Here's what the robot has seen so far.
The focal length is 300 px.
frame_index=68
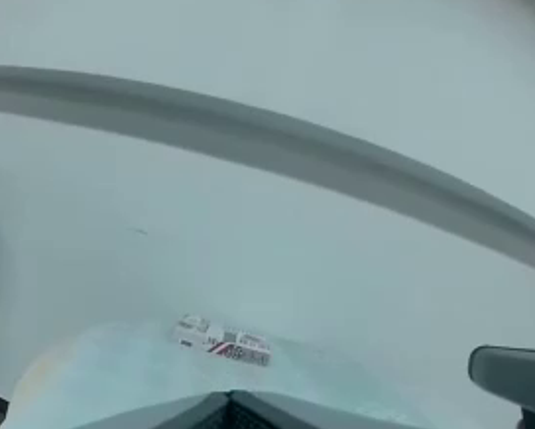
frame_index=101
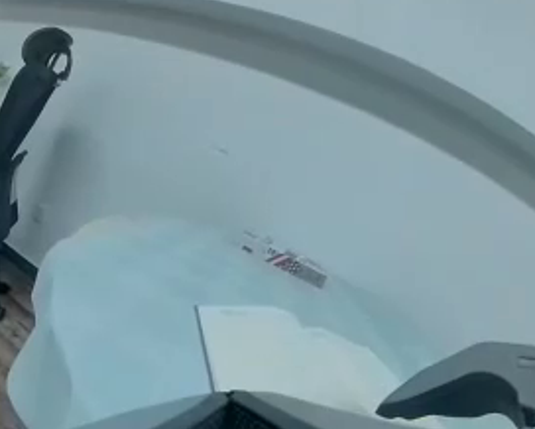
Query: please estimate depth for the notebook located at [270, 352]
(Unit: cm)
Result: 29
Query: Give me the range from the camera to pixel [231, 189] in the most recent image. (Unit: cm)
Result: 112
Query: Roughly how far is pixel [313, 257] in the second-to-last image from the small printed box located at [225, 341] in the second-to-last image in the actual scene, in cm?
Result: 51
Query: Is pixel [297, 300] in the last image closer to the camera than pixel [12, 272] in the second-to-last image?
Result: yes
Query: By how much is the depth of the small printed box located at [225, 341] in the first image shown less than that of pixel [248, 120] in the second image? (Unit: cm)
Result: 42
